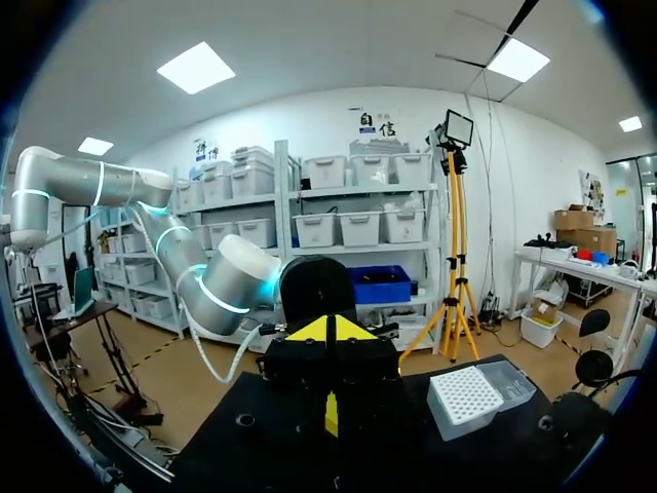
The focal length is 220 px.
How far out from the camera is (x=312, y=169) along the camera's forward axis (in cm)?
150.4

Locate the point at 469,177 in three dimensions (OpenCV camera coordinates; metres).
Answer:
(1.434, -0.657, 1.879)

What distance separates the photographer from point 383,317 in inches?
69.07

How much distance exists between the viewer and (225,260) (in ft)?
0.93

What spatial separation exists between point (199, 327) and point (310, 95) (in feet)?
8.05

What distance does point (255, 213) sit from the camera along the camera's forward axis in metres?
2.04

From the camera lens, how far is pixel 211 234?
170.4cm

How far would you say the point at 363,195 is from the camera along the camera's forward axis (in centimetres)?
182.3

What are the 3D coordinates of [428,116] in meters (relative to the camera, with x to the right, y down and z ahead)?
(1.025, -1.320, 1.886)

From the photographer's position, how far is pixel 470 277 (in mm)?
1940

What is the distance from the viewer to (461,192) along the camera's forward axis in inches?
59.67

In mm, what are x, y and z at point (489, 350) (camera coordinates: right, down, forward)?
(1351, 958, 1323)

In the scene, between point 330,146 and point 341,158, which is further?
point 330,146

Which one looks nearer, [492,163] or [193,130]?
[492,163]

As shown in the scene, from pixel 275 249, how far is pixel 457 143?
159.8 cm

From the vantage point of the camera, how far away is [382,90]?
191.8cm

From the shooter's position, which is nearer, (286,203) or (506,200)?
(286,203)

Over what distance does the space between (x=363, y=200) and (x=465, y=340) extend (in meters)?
1.61

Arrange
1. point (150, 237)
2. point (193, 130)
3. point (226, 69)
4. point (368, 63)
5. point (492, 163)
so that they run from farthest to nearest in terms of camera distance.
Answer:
point (193, 130) > point (492, 163) > point (368, 63) > point (226, 69) > point (150, 237)

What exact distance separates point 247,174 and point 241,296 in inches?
60.07

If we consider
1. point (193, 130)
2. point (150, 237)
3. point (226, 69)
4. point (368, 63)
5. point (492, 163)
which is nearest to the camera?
point (150, 237)

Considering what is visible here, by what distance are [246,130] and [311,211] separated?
1.26 m

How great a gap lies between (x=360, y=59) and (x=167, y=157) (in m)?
2.76
